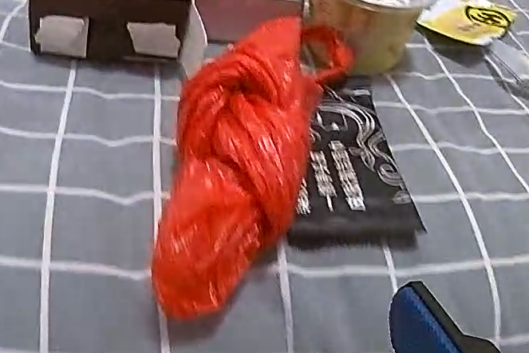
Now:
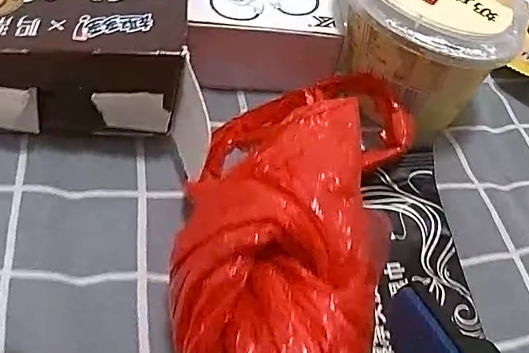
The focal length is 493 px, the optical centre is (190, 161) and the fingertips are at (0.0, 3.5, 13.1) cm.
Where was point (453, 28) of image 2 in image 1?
out of view
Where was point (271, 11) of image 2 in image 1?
out of view
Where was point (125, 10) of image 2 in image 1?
out of view
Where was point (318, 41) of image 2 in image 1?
[285, 3]
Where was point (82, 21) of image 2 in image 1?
out of view
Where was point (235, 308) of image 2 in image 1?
[219, 116]
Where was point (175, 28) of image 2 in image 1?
out of view
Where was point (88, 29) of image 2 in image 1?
out of view
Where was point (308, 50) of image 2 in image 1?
[278, 10]
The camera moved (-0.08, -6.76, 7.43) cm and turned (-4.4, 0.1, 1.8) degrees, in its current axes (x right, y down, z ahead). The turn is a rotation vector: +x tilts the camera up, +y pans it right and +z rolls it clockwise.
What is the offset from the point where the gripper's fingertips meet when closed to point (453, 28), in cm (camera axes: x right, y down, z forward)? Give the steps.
Match in image 1: out of view, so can't triangulate
Depth ≈ 16.4 cm
Right of the camera ≈ 10.1 cm
Down from the camera ≈ -5.1 cm
Offset = (right, down, depth) - fingertips = (10.1, -5.1, 16.4) - (0.0, 3.5, 13.1) = (10.1, -8.6, 3.3) cm
Between the fingers? no
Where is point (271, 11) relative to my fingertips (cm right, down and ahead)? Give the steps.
Match in image 1: out of view, so can't triangulate
Depth ≈ 20.6 cm
Right of the camera ≈ 3.6 cm
Down from the camera ≈ -6.5 cm
Offset = (right, down, depth) - fingertips = (3.6, -6.5, 20.6) - (0.0, 3.5, 13.1) = (3.6, -10.0, 7.5) cm
Between the fingers? no
